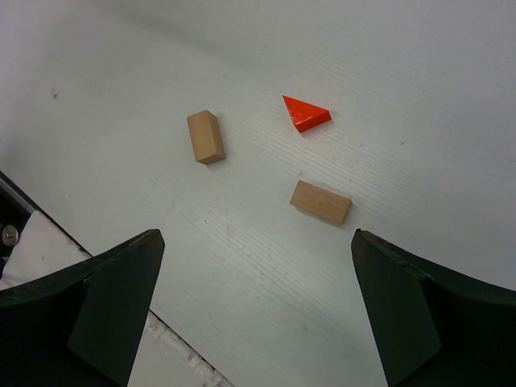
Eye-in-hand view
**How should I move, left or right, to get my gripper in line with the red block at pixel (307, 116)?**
Right

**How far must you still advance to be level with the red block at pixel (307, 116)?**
16.3cm

